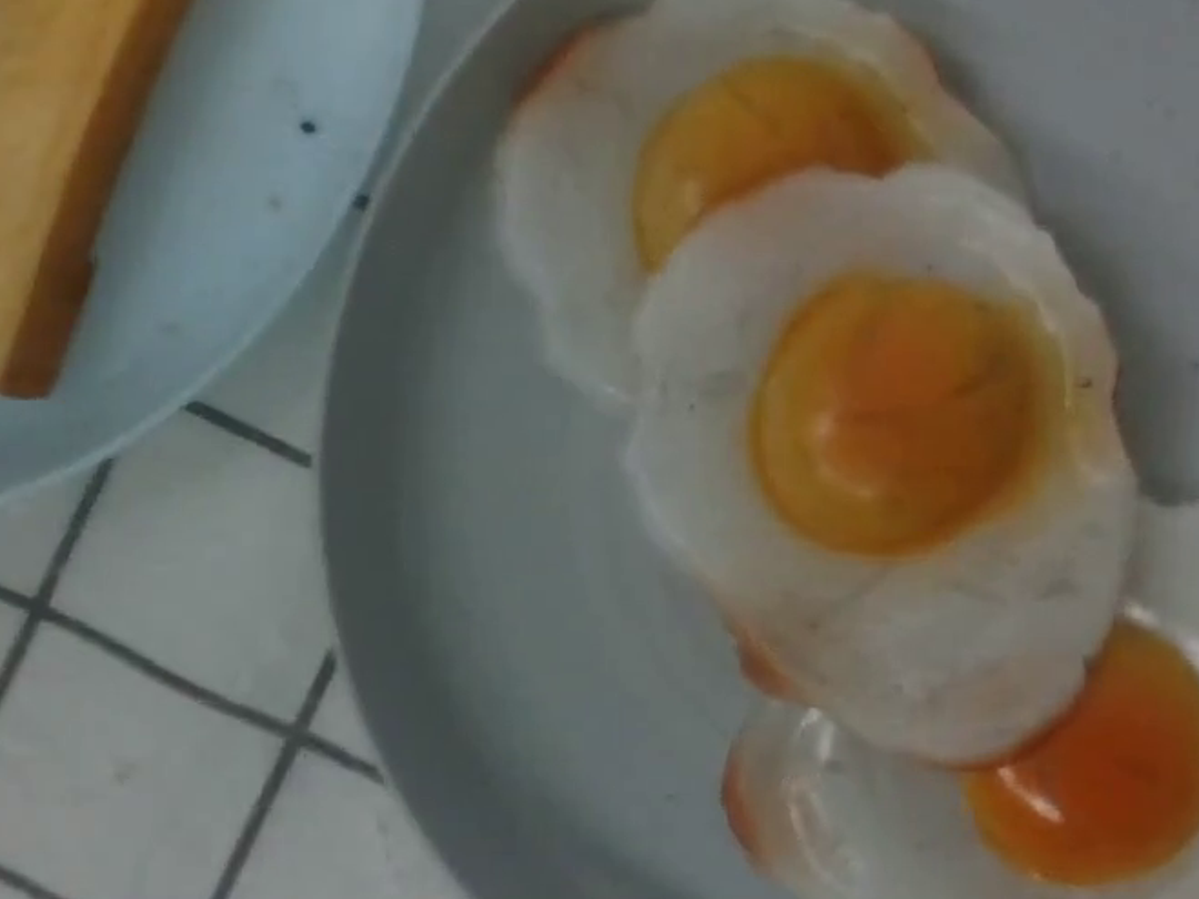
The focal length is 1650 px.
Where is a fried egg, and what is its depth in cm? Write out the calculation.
Position in the image: (757, 84)
Edges: (510, 264), (922, 47)
Size in the image = sqrt((922 - 510)**2 + (264 - 47)**2) = 466 px
Physical size ~ 6.9 cm
Depth = focal length * physical size / size in the image = 1650 * 6.9 / 466 = 24.4 cm
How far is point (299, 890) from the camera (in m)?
0.264
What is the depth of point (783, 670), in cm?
24.1
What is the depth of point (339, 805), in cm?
26.3
